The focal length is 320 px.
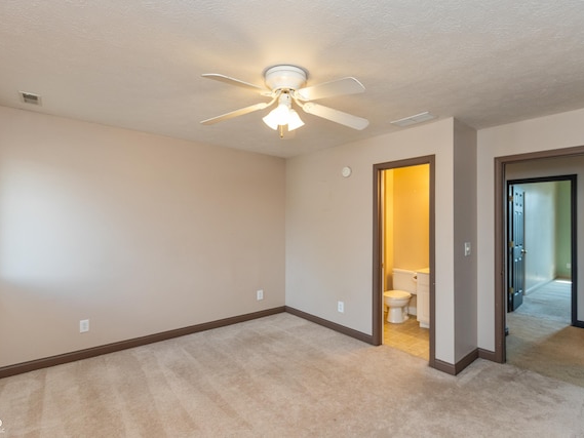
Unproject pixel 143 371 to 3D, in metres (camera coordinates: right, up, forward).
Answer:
(-1.39, -1.43, 3.06)

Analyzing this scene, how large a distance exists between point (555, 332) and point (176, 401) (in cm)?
448

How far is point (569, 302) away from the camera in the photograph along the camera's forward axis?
5.38 metres

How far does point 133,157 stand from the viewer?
363cm

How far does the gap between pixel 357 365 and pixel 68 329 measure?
2.89m

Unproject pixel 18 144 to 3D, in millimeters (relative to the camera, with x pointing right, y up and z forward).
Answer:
(-2488, 685, 3015)

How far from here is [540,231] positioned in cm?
683

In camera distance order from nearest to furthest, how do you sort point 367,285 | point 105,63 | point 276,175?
point 105,63 → point 367,285 → point 276,175

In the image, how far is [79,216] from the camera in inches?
131

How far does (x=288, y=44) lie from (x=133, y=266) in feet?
9.75

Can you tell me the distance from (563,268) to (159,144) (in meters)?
9.05

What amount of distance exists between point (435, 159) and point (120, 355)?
379 centimetres

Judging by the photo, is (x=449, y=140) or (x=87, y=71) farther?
(x=449, y=140)

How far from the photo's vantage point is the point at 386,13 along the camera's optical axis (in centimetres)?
150

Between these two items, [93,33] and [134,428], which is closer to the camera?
[93,33]

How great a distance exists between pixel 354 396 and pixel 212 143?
3.22 metres

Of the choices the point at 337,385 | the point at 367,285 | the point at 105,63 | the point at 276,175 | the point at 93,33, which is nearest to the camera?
the point at 93,33

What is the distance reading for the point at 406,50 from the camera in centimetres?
183

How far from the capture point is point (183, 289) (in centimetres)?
401

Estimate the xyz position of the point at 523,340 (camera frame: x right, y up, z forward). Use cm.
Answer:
(278, -145, 376)

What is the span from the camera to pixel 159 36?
68.2 inches

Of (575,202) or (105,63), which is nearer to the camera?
(105,63)

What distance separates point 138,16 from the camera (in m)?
1.58
